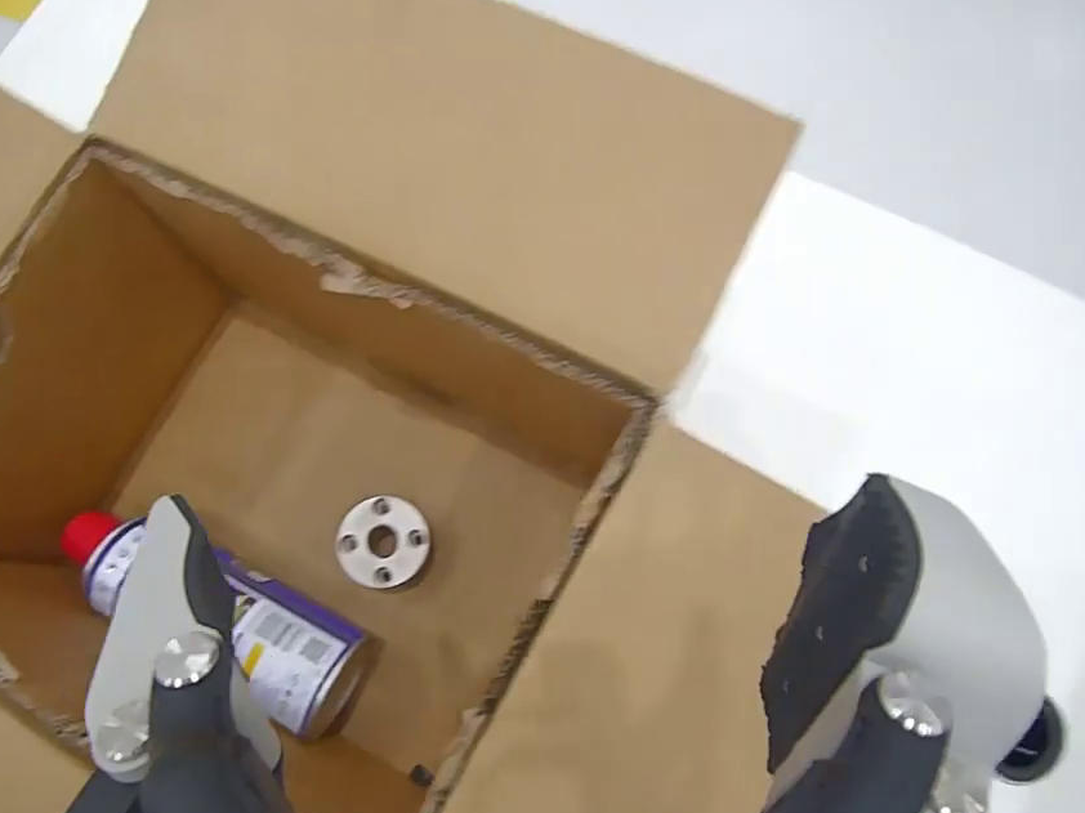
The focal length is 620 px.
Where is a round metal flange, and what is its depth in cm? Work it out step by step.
Pixel: (380, 546)
Endpoints: (337, 531), (430, 554)
Size in the image = √((430 − 337)² + (554 − 531)²) = 96 px
True size ≈ 5.9 cm
Depth = focal length × true size ÷ size in the image = 620 × 5.9 ÷ 96 = 38.1 cm
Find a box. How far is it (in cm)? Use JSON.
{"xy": [364, 229], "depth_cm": 26.0}
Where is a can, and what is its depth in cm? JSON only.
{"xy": [300, 655], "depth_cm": 32.3}
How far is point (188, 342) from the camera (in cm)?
41.4
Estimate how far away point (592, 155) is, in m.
0.245
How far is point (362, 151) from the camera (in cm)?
26.0
